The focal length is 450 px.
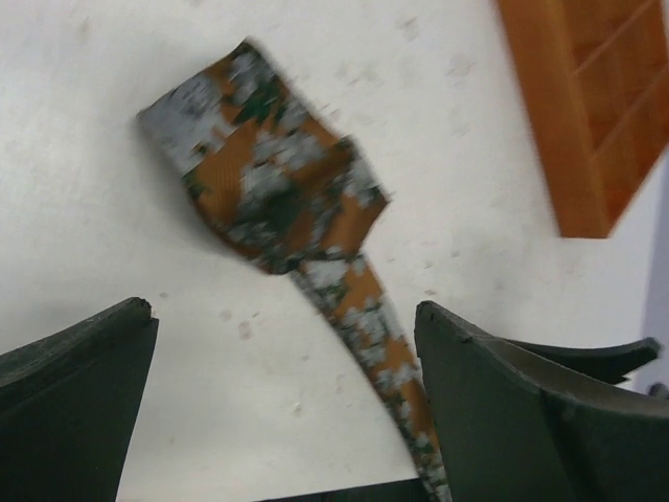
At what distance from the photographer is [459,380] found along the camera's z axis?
0.109 m

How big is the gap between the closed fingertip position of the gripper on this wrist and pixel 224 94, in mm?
115

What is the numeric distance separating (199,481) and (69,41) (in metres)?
0.246

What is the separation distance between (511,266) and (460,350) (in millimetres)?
382

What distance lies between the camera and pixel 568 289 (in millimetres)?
544

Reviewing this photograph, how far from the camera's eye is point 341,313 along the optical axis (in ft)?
1.013

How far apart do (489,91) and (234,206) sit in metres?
0.311

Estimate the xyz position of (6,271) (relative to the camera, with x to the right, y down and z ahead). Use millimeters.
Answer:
(-149, 9, 192)

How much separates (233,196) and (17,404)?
5.69 inches

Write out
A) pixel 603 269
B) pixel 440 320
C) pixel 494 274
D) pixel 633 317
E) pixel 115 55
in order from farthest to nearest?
pixel 633 317
pixel 603 269
pixel 494 274
pixel 115 55
pixel 440 320

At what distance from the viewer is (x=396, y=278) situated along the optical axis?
0.357 meters

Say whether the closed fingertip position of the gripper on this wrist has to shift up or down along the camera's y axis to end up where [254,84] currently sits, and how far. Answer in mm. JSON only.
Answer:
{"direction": "up", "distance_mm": 96}

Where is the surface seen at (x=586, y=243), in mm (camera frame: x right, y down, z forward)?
(303, -9, 569)

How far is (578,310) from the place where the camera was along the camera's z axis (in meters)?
0.565

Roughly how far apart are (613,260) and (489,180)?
1.000 ft

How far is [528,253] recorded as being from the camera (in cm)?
48.3

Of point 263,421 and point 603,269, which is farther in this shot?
point 603,269

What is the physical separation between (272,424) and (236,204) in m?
0.156

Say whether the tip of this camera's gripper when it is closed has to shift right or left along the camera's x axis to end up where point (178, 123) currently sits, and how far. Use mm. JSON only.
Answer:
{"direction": "left", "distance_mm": 55}

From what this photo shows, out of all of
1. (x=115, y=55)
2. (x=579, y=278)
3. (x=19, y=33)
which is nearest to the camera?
(x=19, y=33)

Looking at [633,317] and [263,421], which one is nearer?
[263,421]

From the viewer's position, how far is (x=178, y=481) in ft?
0.820

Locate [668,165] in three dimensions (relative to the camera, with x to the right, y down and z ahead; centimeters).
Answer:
(54.0, -13.8, 77.7)

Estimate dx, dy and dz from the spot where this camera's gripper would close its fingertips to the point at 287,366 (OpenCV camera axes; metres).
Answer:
(-0.014, 0.057, 0.147)

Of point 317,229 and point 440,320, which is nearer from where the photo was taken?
point 440,320

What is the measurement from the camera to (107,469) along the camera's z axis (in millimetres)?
108

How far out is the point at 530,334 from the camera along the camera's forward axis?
1.620 ft
